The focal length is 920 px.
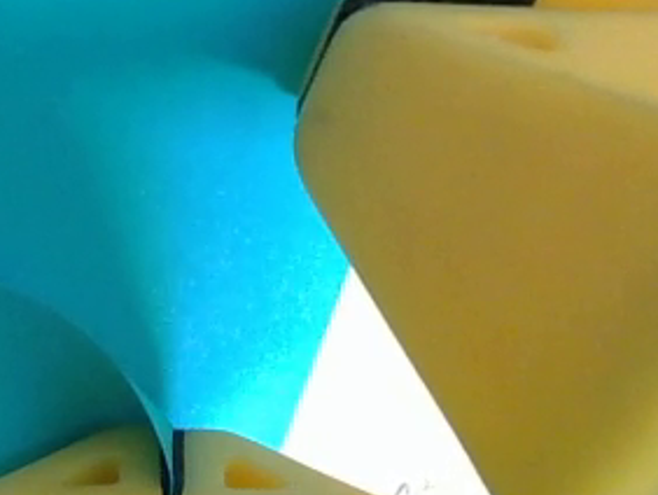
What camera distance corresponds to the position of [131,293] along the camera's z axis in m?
0.085

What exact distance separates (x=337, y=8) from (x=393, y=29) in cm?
1.6

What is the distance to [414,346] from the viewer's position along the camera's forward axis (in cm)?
6.8

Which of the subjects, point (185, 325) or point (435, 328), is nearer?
point (435, 328)

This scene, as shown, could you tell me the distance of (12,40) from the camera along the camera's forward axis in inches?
2.54

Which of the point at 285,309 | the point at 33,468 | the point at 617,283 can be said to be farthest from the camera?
the point at 285,309

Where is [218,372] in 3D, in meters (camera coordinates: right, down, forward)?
(-0.012, 0.013, 0.101)

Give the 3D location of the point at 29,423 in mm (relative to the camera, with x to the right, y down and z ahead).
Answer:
(-26, 15, 79)

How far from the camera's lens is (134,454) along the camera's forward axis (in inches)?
3.31

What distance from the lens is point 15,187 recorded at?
0.231ft

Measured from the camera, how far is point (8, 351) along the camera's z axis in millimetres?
74

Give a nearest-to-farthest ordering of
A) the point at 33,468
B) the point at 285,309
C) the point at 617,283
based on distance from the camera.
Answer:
the point at 617,283 < the point at 33,468 < the point at 285,309

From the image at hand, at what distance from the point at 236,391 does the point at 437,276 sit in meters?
0.046

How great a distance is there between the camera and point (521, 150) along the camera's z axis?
5.9 centimetres

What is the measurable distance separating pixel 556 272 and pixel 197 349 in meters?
0.047

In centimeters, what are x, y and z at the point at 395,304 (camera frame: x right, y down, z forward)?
(0.5, 0.4, 6.9)

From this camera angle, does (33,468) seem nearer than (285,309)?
Yes

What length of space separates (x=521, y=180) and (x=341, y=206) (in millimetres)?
17

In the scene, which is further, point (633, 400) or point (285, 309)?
point (285, 309)

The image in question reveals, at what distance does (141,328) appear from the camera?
0.088 metres

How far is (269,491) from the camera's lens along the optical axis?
80 mm

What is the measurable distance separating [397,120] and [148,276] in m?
0.031
